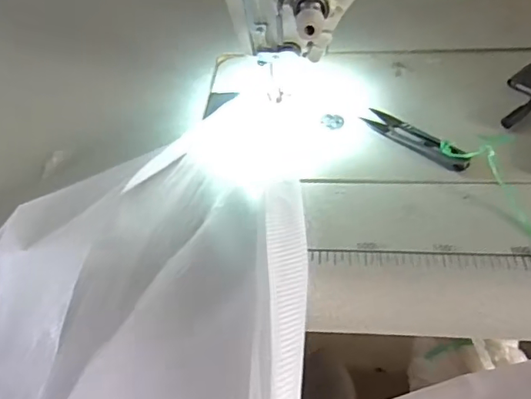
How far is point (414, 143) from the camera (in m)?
0.428
